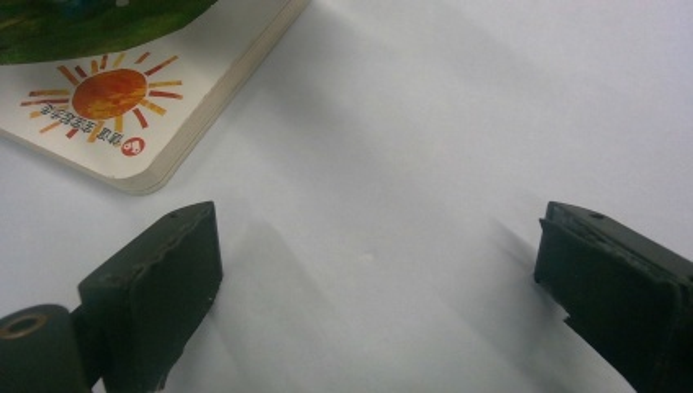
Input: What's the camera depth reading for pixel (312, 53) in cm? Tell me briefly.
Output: 13.8 cm from the camera.
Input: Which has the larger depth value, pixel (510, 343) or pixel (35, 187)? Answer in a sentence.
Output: It's pixel (35, 187).
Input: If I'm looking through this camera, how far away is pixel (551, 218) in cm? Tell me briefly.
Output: 8.0 cm from the camera.
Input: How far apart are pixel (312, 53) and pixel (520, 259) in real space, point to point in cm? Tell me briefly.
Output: Close to 10.3 cm.
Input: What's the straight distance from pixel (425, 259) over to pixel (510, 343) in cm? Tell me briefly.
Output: About 2.9 cm.
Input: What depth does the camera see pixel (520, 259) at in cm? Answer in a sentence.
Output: Pixel (520, 259) sits about 9.9 cm away.
